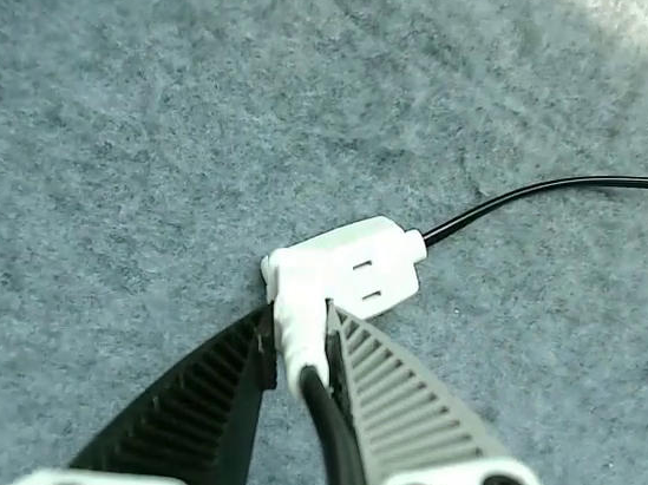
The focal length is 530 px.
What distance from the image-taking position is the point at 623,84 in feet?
0.662

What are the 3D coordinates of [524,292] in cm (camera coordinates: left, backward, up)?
(-8.1, -21.7, -2.0)

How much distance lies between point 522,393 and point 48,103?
0.212 metres

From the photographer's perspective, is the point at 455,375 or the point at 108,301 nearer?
the point at 108,301

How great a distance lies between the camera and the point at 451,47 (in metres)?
0.182

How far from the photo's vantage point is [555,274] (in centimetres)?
21.8

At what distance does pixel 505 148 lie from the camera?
197 mm

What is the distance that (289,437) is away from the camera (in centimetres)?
21.2

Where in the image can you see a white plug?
[295, 286]

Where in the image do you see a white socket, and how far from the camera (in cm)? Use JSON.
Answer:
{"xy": [368, 266], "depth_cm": 17.6}

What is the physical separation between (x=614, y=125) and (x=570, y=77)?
2.8 centimetres

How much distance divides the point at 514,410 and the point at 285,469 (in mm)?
102

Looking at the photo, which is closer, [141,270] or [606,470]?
[141,270]

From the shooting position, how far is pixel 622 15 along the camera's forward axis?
19.5cm

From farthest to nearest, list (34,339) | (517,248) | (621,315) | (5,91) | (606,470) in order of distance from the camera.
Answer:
1. (606,470)
2. (621,315)
3. (517,248)
4. (34,339)
5. (5,91)

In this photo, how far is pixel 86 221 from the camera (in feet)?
0.556

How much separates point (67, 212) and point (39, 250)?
1.5cm

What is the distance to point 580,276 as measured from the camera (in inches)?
8.73

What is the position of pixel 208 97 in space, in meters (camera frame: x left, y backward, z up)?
(0.036, -0.168, 0.046)
